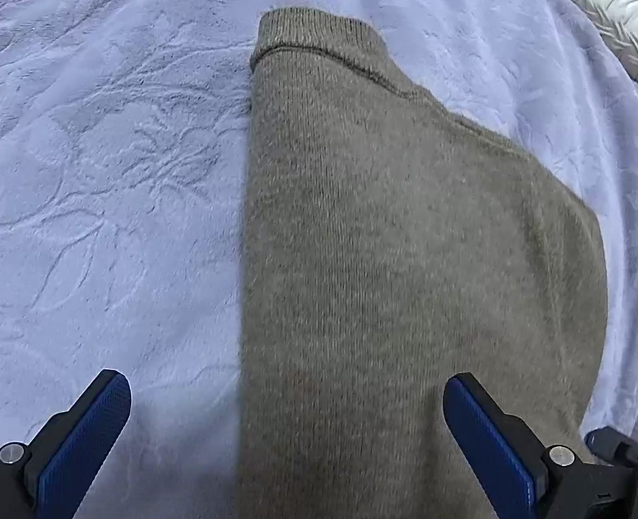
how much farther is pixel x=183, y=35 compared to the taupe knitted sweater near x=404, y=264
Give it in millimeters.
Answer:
28 mm
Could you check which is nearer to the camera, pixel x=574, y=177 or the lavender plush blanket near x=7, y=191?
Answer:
the lavender plush blanket near x=7, y=191
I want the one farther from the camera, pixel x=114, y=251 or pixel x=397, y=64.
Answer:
pixel x=397, y=64
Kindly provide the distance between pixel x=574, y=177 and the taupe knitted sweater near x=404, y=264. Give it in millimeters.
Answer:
207 mm
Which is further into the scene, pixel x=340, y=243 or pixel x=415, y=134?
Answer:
pixel x=415, y=134
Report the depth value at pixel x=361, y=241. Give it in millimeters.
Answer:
128 mm
